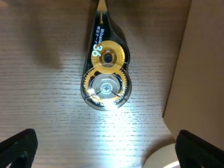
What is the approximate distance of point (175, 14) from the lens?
0.438 feet

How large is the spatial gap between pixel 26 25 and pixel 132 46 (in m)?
0.093

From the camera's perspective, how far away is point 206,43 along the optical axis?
0.374 feet

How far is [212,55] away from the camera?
10.8 cm

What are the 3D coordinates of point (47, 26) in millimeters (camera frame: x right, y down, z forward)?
(-55, -49, 125)

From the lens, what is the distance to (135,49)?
142 mm

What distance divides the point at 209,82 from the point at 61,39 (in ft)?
0.397

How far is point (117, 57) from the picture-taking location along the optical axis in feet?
0.421

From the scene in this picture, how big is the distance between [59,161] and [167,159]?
0.131 metres

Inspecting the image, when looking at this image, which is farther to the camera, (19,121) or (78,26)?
(19,121)

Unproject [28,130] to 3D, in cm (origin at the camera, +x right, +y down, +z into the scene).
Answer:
(-5.0, 2.8, 8.7)

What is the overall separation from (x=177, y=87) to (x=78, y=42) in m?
0.104

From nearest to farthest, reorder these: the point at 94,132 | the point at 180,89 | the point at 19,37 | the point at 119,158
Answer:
the point at 19,37, the point at 180,89, the point at 94,132, the point at 119,158

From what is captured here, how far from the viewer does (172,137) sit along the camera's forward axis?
189mm

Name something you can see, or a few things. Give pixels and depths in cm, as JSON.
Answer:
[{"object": "black correction-tape dispenser", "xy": [105, 77], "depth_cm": 13.5}]

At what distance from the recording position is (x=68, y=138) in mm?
174

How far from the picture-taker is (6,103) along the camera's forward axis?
0.148 m

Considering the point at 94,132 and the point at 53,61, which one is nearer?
the point at 53,61
